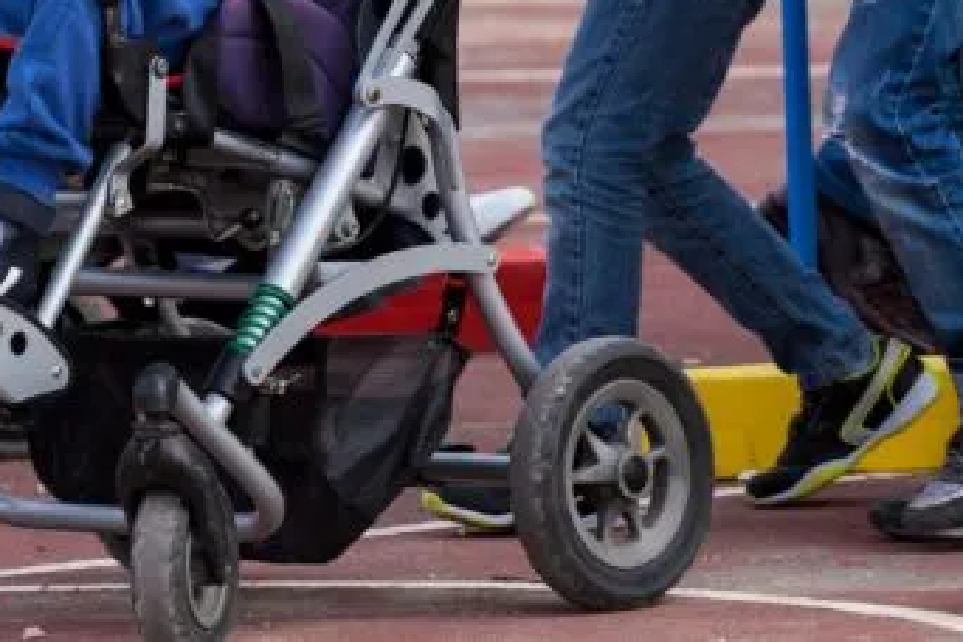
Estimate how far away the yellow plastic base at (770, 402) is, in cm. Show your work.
Endpoints: (710, 425), (958, 415)
True size ≈ 31.8 cm
Size in the image = √((958 − 710)² + (425 − 415)²) = 248 px
Focal length ≈ 7920 px
Distance from the camera = focal length × true size / size in the image = 7920 × 31.8 / 248 = 1015.5 cm
